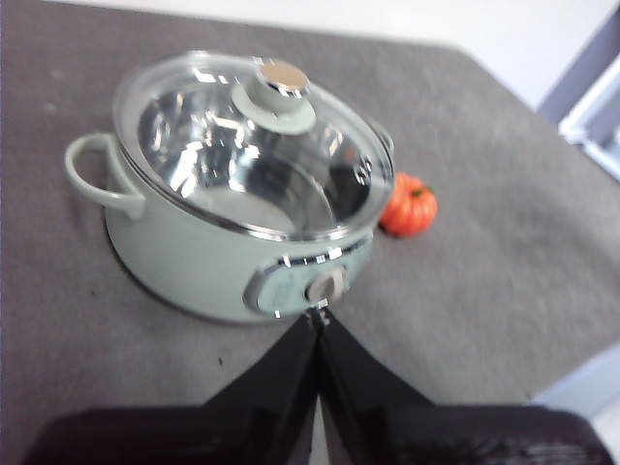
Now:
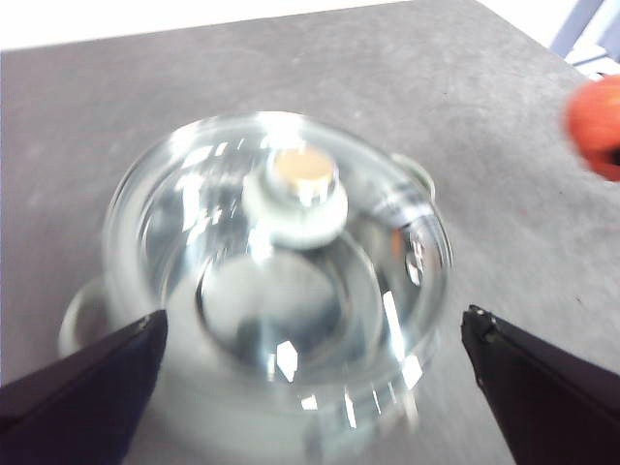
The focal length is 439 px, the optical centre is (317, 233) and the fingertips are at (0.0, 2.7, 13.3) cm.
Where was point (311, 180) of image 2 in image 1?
[288, 85]
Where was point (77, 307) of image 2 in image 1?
[81, 148]
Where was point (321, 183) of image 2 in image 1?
[295, 88]
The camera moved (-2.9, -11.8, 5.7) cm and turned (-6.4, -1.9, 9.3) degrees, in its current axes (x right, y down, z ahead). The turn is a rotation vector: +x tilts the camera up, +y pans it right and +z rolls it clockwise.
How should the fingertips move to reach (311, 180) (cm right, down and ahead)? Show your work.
In image 1: (288, 85)
Lens distortion: small
Corrected for the turn = (288, 85) rotated by (6.4, 1.9, -9.3) degrees = (273, 35)
Parallax in y = 35 - 180 = -145 px
Pixels from centre = 35 - 233 = -198 px
Depth = (focal length · move down - pixels from centre · move ahead) / parallax = (439 · (-11.8) - (-198) · 5.7) / (-145) = (-5180.2 - (-1128.6)) / (-145) = -4051.6 / (-145) = 27.9 cm
Right of the camera = (x - centre x) · depth / focal length = (311 - 317) · 27.9 / 439 = -0.4 cm
Down from the camera = (y - centre y) · depth / focal length = (180 - 233) · 27.9 / 439 = -3.4 cm
From the fingertips = (right, down, depth) - fingertips = (-0.4, -3.4, 27.9) - (0.0, 2.7, 13.3) = (-0.4, -6.1, 14.6) cm
Would closing now pinch that exact spot? no
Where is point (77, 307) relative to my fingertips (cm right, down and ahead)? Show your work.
In image 1: (81, 148)
Lens distortion: small
Corrected for the turn = (81, 148) rotated by (6.4, 1.9, -9.3) degrees = (80, 137)
Parallax in y = 137 - 307 = -170 px
Pixels from centre = 137 - 233 = -96 px
Depth = (focal length · move down - pixels from centre · move ahead) / parallax = (439 · (-11.8) - (-96) · 5.7) / (-170) = (-5180.2 - (-547.2)) / (-170) = -4633 / (-170) = 27.3 cm
Right of the camera ≈ -14.8 cm
Down from the camera ≈ 4.6 cm
From the fingertips = (right, down, depth) - fingertips = (-14.8, 4.6, 27.3) - (0.0, 2.7, 13.3) = (-14.8, 1.9, 14.0) cm
Would closing now pinch that exact spot? no
